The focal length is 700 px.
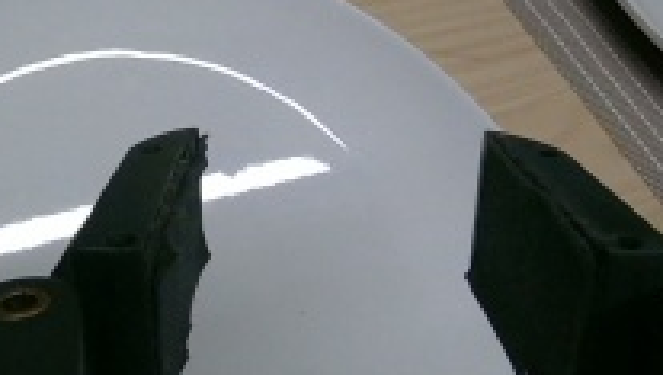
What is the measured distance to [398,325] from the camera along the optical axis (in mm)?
178

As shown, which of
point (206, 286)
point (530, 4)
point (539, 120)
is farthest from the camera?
point (530, 4)

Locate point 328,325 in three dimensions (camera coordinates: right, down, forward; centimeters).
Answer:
(-0.1, 3.3, 17.1)

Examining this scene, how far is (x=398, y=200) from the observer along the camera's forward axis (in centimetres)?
19.7

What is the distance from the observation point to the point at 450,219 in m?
0.196

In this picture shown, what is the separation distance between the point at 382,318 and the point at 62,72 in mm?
104

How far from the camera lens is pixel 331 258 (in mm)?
182

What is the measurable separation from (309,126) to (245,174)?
2.7cm

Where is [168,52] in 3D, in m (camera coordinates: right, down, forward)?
(-0.046, -0.038, 0.191)

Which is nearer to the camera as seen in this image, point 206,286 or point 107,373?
point 107,373

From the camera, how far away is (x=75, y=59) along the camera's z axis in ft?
0.586

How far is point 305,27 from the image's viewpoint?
0.202 metres

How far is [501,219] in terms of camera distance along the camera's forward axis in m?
0.097

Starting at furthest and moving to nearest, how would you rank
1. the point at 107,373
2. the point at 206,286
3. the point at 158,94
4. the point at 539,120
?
the point at 539,120
the point at 158,94
the point at 206,286
the point at 107,373

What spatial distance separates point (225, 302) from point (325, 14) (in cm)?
9.0

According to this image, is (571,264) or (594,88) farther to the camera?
(594,88)

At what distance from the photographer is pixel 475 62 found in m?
0.258

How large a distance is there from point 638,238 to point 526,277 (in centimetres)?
1.7

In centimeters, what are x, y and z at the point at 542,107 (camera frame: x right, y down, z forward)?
(7.7, -3.0, 25.9)

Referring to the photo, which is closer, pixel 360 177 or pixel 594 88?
pixel 360 177

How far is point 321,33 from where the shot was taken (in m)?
0.203

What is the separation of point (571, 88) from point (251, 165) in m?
0.146

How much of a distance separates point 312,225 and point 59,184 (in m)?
0.065
